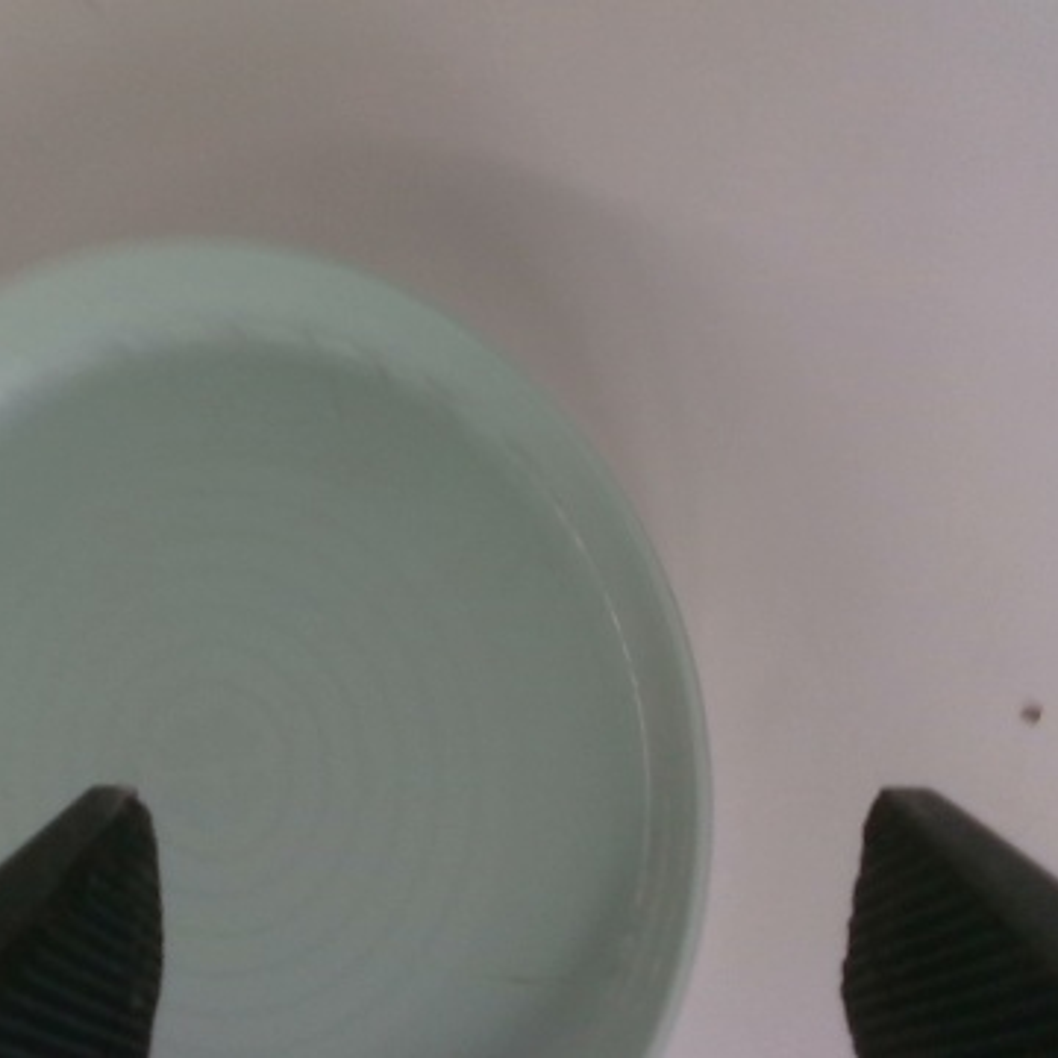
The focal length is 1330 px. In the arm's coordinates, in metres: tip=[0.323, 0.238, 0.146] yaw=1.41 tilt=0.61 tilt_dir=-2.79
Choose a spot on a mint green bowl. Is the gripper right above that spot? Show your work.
Mint green bowl: pixel (216, 648)
Where the gripper would land: (697, 821)
Error right in the image ≈ -0.088 m
Error up in the image ≈ 0.030 m
Image right, in the arm's axes = (cos(yaw), sin(yaw)) = (cos(1.41), sin(1.41)) = (0.160, 0.987)
Image up, in the arm's axes = (-sin(yaw), cos(yaw)) = (-0.987, 0.160)
Move = error right × image right + error up × image up = -0.088 × (0.160, 0.987) + 0.030 × (-0.987, 0.160) = (-0.044, -0.082) m
Target = tip + move = (0.323, 0.238) + (-0.044, -0.082) = (0.279, 0.156) m
Length of the move = √((-0.044)² + (-0.082)²) = 0.093 m
Lined up (within 0.02 m)? 0.093 ≥ 0.02, so no
